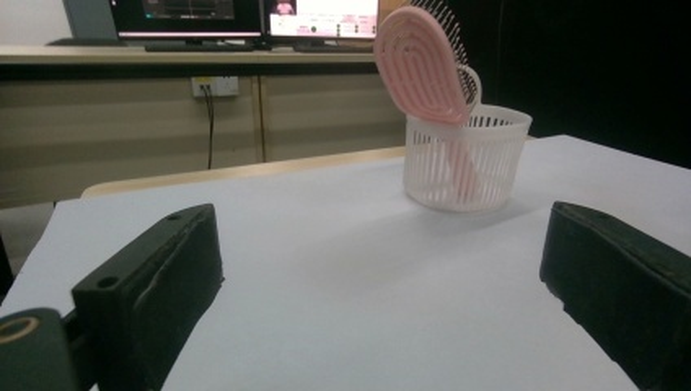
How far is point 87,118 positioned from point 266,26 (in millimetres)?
857

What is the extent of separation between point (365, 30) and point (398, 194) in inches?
64.79

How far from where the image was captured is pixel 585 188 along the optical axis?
1.470 ft

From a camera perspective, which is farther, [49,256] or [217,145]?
[217,145]

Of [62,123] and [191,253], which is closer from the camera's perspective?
[191,253]

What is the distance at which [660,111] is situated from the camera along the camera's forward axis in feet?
3.319

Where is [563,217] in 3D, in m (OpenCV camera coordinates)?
(0.053, 0.005, 0.085)

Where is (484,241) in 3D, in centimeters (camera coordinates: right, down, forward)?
(13.0, 4.3, 32.6)

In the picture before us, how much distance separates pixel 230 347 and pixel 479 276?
0.191 metres

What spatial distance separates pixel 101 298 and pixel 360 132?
5.549 feet

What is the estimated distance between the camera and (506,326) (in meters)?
0.232

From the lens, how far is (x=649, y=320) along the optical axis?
0.210ft

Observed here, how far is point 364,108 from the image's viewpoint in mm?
1665

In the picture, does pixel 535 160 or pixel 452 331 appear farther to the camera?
pixel 535 160

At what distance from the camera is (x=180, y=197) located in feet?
1.257

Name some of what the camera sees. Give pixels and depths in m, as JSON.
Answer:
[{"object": "basket", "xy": [463, 158], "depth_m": 0.339}]

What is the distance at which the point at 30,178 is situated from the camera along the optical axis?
1215 millimetres

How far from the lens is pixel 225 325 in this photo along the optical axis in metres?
0.225
